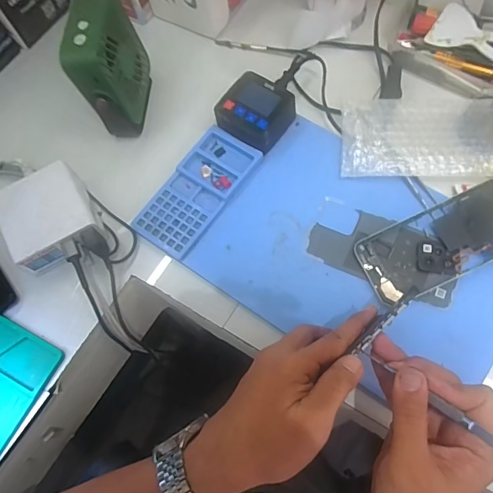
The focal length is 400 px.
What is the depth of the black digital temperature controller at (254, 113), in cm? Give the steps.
Edges: (224, 94), (287, 130)
Actual span ≈ 8.1 cm
Span in pixels = √((287 - 224)² + (130 - 94)²) = 73 px
Distance = focal length · actual span / span in pixels = 400 · 8.1 / 73 = 44.4 cm
